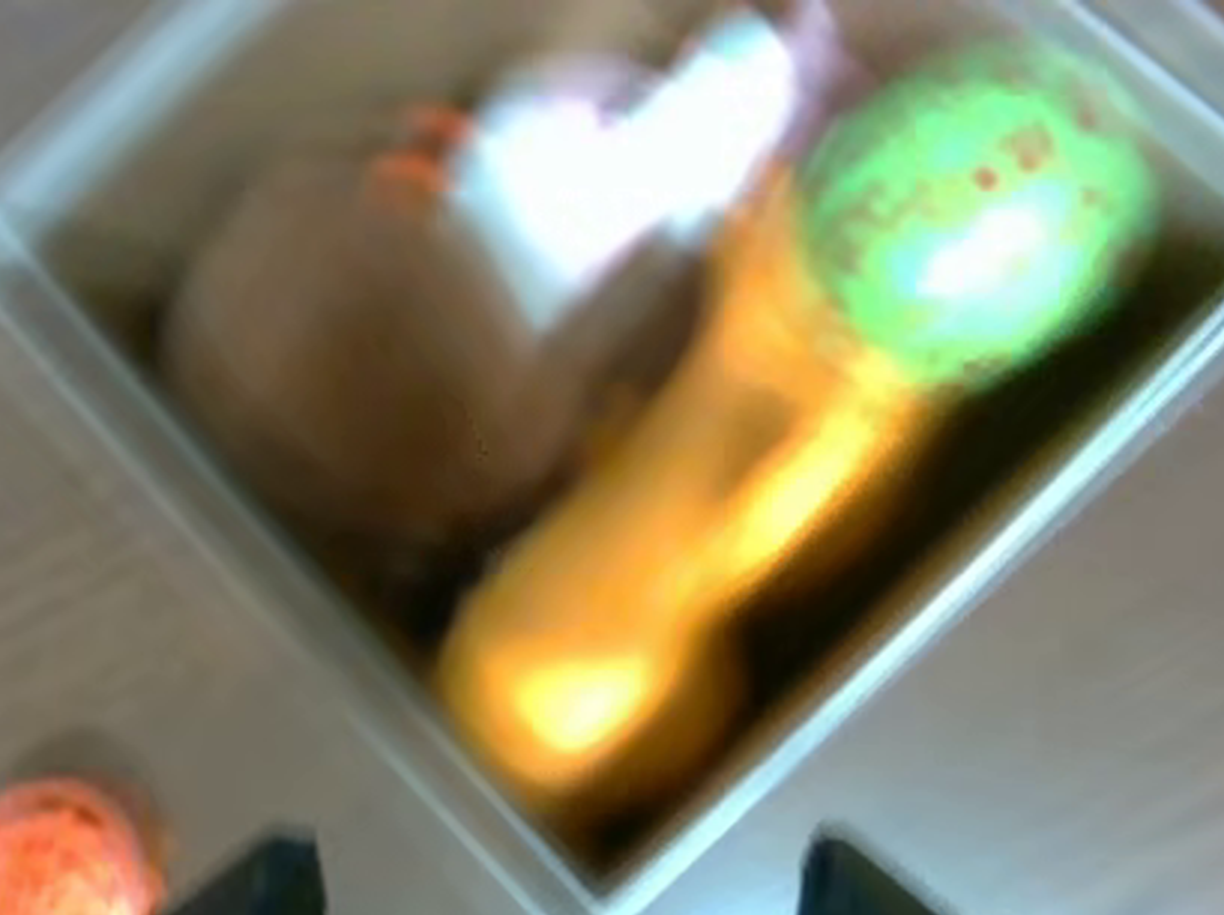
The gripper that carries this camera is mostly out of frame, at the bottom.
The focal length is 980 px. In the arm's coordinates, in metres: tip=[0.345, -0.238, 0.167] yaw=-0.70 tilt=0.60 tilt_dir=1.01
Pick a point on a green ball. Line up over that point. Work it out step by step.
Green ball: at (974, 183)
Where the gripper would land: (583, 773)
Gap right in the picture ≈ 0.071 m
Gap up in the picture ≈ 0.108 m
Picture right, in the arm's axes = (cos(yaw), sin(yaw)) = (cos(-0.70), sin(-0.70)) = (0.765, -0.644)
Picture up, in the arm's axes = (-sin(yaw), cos(yaw)) = (0.644, 0.765)
Move = gap right × picture right + gap up × picture up = 0.071 × (0.765, -0.644) + 0.108 × (0.644, 0.765) = (0.124, 0.037) m
Target = tip + move = (0.345, -0.238) + (0.124, 0.037) = (0.469, -0.201) m
Distance to move = √(0.124² + 0.037²) = 0.129 m
Already lined up (within 0.02 m)? 0.129 ≥ 0.02, so no
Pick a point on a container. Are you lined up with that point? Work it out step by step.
Container: at (228, 73)
Where the gripper would land: (583, 773)
Gap right in the picture ≈ -0.079 m
Gap up in the picture ≈ 0.151 m
Picture right, in the arm's axes = (cos(yaw), sin(yaw)) = (cos(-0.70), sin(-0.70)) = (0.765, -0.644)
Picture up, in the arm's axes = (-sin(yaw), cos(yaw)) = (0.644, 0.765)
Move = gap right × picture right + gap up × picture up = -0.079 × (0.765, -0.644) + 0.151 × (0.644, 0.765) = (0.037, 0.166) m
Target = tip + move = (0.345, -0.238) + (0.037, 0.166) = (0.382, -0.072) m
Distance to move = √(0.037² + 0.166²) = 0.170 m
Lined up (within 0.02 m)? 0.170 ≥ 0.02, so no
